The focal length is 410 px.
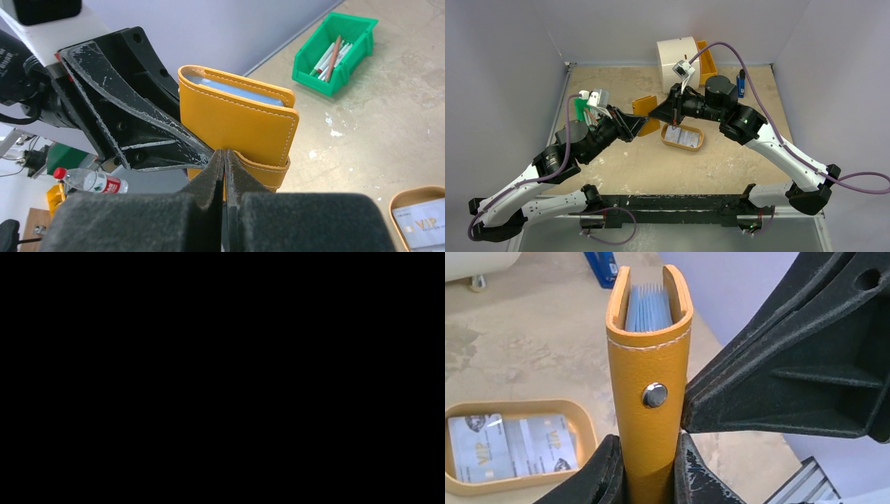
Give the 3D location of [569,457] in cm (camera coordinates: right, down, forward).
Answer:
(-13.0, 10.5, 54.9)

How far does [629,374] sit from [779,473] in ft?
2.448

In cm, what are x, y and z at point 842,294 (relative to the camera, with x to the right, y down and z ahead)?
(6.2, -2.9, 14.2)

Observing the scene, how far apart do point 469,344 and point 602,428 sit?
0.219 m

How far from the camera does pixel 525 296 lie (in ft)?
2.180

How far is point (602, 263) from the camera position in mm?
773

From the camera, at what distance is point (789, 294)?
0.509 feet

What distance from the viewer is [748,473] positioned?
0.736 meters

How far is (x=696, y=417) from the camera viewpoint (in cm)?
14.3

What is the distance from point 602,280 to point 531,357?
244 millimetres

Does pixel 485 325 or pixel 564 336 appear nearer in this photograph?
pixel 485 325

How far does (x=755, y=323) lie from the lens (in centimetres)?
15.3

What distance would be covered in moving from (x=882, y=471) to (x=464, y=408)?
0.717 m

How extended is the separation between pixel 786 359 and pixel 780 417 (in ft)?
0.086

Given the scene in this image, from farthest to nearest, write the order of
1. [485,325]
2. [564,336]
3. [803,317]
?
[564,336] → [485,325] → [803,317]

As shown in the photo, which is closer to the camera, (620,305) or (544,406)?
(620,305)

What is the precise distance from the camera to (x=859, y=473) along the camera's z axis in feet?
2.601

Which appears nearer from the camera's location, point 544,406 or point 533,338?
point 544,406

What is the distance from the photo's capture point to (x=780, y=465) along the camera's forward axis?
79.4cm

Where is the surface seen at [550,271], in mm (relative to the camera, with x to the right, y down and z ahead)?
(-208, -189, 727)

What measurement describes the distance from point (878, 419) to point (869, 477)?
710 millimetres

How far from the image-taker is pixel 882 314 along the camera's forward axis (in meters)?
0.155

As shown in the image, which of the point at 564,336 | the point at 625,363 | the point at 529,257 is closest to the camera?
the point at 625,363
